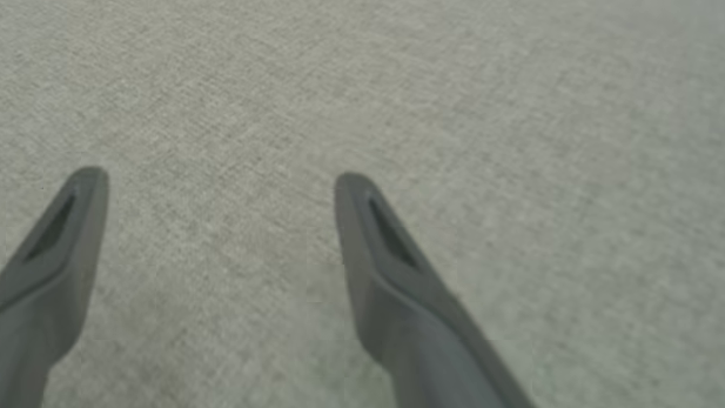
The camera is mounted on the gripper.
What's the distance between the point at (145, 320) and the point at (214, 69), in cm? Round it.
9cm
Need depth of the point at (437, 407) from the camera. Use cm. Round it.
7cm
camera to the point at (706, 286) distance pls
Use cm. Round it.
13cm
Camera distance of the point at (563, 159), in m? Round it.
0.15m
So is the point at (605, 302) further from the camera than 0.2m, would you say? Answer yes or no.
No
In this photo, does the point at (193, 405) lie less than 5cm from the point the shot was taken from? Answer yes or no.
No
